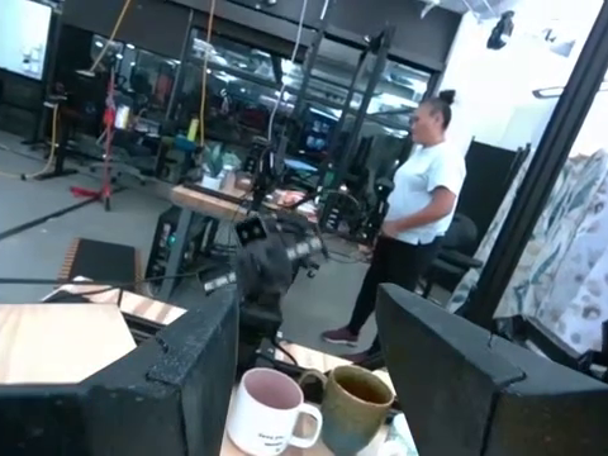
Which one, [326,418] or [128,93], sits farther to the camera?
[128,93]

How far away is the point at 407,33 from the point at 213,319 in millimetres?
5811

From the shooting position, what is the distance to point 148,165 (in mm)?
5125

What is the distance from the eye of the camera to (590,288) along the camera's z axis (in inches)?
103.68

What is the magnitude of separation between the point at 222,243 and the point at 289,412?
10.035 ft

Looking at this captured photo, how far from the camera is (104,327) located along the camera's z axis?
0.524 m

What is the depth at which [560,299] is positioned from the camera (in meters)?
2.893

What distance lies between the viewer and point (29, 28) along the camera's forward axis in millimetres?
4506

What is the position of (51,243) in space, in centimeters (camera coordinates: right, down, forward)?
(-200.3, 12.6, 307.5)

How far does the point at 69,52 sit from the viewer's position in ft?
15.451

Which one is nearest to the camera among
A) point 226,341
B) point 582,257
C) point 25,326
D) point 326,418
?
point 226,341

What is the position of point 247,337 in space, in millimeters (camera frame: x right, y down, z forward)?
(-101, 193, 714)

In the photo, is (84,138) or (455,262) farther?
(84,138)

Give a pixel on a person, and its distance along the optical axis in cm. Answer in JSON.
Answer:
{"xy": [412, 217], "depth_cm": 233.4}

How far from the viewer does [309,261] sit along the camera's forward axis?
0.603 metres

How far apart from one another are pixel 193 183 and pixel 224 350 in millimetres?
2581

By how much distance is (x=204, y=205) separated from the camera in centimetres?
229.8

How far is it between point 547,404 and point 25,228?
392.5 cm
